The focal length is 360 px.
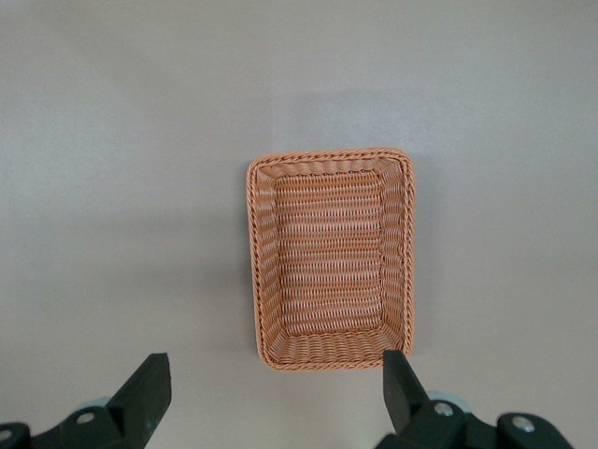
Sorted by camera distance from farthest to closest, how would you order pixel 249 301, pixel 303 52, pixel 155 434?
pixel 155 434, pixel 249 301, pixel 303 52

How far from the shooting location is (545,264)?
59.8cm

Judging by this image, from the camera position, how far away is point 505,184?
1.905 feet

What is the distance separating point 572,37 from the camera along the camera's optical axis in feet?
1.785

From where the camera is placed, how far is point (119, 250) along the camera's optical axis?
0.616m

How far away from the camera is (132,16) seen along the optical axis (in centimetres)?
55.8

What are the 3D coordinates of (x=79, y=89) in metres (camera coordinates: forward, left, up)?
(0.577, 0.357, 0.220)

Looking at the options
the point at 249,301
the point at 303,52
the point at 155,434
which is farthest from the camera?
the point at 155,434

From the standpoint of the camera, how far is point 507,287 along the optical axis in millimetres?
606

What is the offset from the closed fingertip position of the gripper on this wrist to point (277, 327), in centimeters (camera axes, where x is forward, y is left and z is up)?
(45.0, 2.9, -11.3)

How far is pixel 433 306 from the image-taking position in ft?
2.019

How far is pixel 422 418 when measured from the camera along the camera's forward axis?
0.334 ft

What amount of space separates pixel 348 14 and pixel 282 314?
1.615 ft

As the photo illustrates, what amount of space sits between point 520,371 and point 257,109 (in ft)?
2.084

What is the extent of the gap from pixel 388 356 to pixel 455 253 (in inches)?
20.01

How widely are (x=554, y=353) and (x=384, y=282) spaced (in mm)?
326

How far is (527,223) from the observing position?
589 millimetres

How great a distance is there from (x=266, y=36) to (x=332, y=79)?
121mm

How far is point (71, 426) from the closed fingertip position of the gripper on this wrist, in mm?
84

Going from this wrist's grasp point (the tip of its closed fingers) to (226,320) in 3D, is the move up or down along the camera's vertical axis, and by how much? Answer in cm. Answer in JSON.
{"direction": "down", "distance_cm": 10.4}

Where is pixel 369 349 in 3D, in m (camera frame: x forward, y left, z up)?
(0.595, -0.113, -0.203)

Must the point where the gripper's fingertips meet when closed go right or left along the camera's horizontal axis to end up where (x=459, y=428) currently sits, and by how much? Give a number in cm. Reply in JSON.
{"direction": "right", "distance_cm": 5.3}

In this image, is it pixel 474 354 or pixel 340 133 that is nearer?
pixel 340 133

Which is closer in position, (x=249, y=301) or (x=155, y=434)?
(x=249, y=301)

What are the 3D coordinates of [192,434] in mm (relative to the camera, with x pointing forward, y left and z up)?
(665, 201, -387)

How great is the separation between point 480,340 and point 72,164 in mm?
754

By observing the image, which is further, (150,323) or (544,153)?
(150,323)
